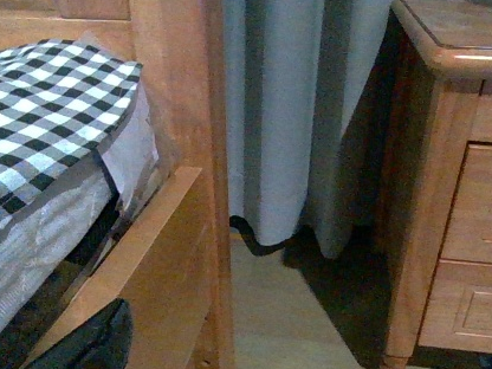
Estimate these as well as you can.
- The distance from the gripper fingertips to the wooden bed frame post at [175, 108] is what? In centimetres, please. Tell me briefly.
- 32.2 centimetres from the fingertips.
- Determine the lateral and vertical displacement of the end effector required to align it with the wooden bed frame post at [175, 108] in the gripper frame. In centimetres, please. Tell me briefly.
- You'd move 9.0 centimetres left and 4.5 centimetres down.
